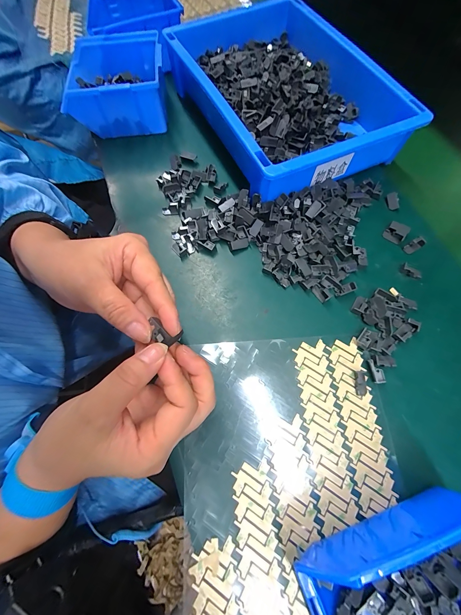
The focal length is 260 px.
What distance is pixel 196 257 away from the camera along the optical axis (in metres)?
0.302

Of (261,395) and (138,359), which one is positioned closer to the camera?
(138,359)

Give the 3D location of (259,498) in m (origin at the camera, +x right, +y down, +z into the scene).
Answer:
(0.024, 0.158, 0.214)

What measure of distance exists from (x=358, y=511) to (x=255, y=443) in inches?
3.71

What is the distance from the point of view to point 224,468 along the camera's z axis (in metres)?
0.222

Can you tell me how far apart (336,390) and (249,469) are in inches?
4.17

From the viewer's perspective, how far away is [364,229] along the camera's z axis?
0.319 m

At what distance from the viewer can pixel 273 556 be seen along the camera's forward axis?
199mm

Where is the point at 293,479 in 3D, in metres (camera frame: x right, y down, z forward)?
(0.053, 0.145, 0.218)

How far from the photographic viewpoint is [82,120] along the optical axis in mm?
338

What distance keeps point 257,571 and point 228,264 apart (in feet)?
0.894

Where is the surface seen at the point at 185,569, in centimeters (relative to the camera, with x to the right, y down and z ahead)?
(-8.5, 49.3, 48.5)

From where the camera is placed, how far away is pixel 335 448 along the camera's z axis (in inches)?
8.88

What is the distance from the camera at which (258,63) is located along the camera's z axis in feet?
1.105

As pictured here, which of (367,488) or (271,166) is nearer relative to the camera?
(367,488)

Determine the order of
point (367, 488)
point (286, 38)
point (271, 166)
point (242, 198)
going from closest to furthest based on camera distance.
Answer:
point (367, 488), point (271, 166), point (242, 198), point (286, 38)

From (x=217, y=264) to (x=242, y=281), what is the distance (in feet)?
0.122

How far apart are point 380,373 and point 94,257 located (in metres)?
0.262

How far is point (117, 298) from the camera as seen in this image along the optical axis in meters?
0.169

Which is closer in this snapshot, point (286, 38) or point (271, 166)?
point (271, 166)

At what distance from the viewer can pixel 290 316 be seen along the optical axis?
274 millimetres

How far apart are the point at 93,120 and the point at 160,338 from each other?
343 mm

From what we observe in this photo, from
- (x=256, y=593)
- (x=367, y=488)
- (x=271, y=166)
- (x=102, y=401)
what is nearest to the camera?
(x=102, y=401)
